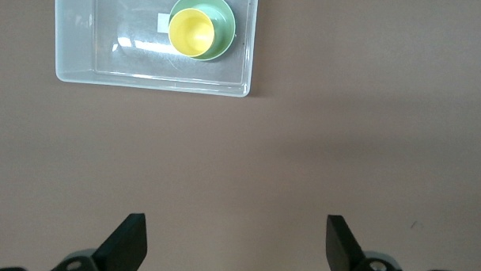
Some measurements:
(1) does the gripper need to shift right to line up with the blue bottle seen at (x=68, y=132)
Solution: no blue bottle in this image
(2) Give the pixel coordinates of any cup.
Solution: (x=191, y=33)
